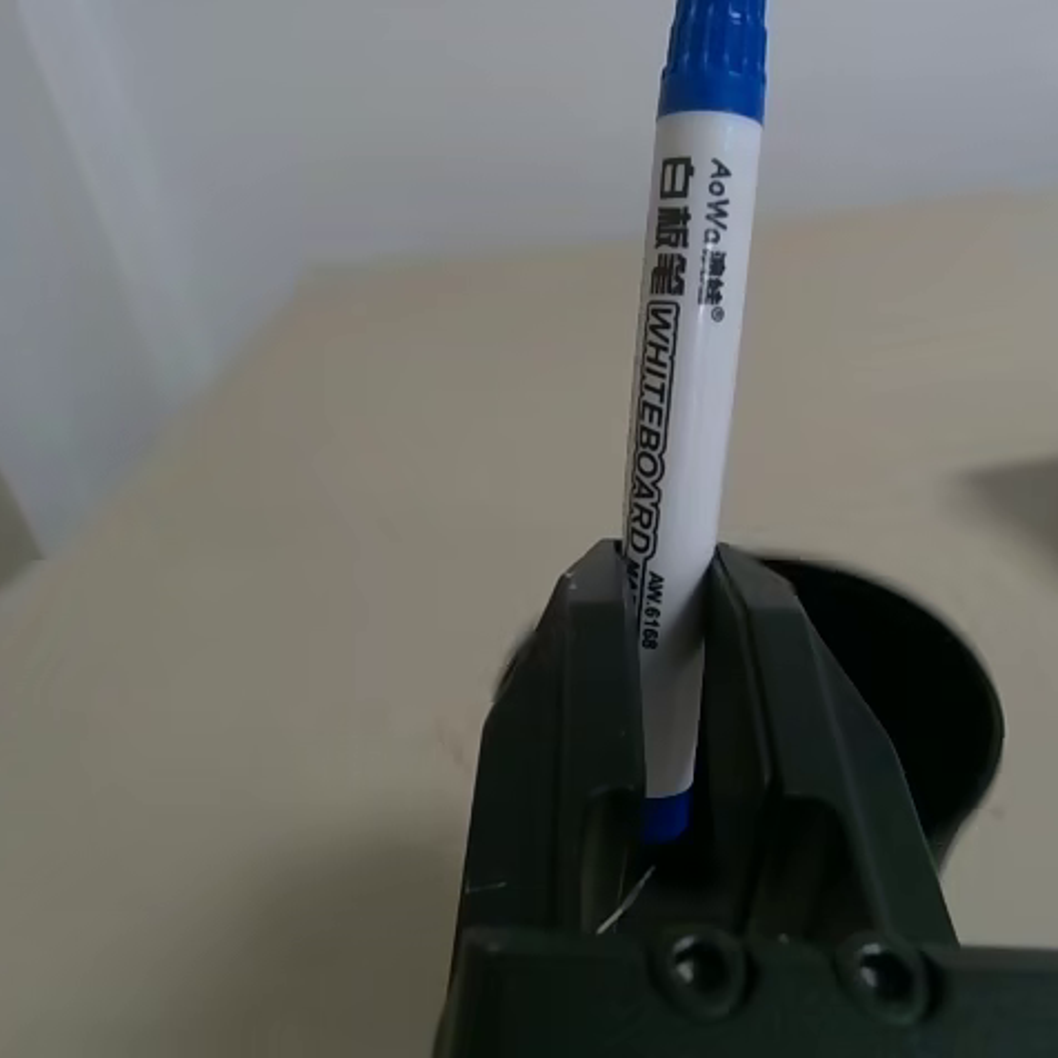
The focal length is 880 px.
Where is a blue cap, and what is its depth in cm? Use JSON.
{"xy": [714, 58], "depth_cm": 11.1}
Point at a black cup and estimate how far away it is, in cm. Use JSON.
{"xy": [921, 703], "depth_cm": 15.5}
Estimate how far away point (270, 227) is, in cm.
97.0
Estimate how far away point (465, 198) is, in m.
0.956
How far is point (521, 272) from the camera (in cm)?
85.0
